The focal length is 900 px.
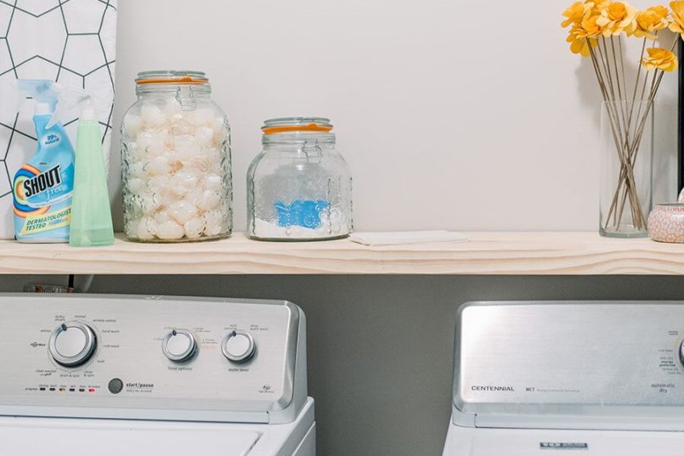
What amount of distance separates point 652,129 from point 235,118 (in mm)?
757

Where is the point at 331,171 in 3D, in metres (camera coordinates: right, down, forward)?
(-0.02, -0.10, 1.55)

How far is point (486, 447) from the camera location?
1.25 metres

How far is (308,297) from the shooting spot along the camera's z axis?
172 centimetres

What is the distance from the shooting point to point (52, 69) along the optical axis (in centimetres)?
168

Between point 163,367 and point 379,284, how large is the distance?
457 millimetres

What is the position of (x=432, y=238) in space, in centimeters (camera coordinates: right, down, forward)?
(15, 2, 150)

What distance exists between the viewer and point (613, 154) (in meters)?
1.50

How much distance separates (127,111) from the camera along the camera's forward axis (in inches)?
62.2

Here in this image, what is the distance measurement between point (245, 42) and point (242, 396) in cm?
67

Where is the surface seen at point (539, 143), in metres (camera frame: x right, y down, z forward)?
(0.36, -0.15, 1.61)

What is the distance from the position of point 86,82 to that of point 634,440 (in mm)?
1118

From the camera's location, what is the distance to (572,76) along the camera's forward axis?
1.58 metres

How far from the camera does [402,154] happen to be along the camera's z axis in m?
1.65

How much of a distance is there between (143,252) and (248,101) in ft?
1.29

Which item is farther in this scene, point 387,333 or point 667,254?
point 387,333

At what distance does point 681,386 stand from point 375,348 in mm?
600

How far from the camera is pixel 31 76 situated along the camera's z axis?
66.3 inches

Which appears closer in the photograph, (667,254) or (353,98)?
(667,254)

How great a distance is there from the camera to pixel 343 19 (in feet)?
5.42
